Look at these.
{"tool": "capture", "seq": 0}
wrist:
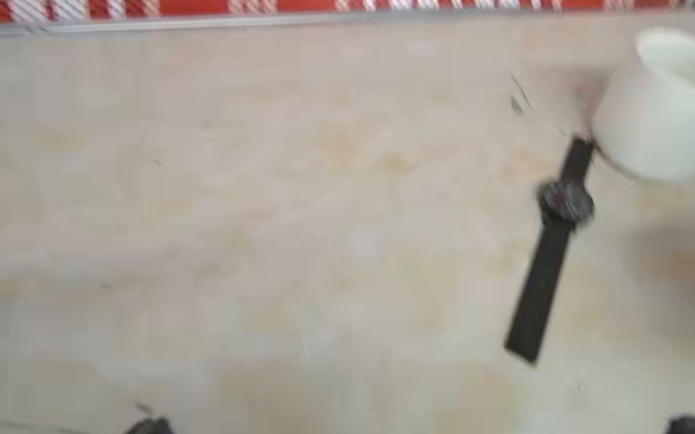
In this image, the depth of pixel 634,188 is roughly 421 millimeters.
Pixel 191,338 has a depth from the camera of 320 millimeters.
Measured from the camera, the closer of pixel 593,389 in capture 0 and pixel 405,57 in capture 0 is pixel 593,389 in capture 0.
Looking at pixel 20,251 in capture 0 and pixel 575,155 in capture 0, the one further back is pixel 575,155 in capture 0.
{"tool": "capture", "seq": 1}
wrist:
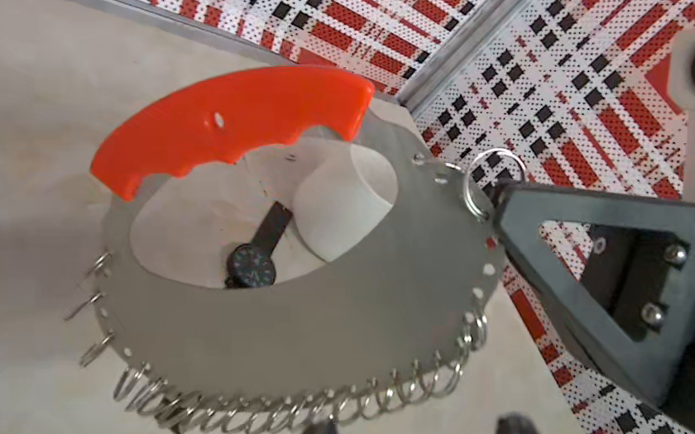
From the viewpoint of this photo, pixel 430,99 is 901 millimeters away.
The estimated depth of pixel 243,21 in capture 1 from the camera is 693 millimeters.
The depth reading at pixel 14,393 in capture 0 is 298 millimeters.
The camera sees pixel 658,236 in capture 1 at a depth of 187 millimeters.
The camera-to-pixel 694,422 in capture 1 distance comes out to 171 millimeters.
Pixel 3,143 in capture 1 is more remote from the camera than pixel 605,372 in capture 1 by 200 millimeters.
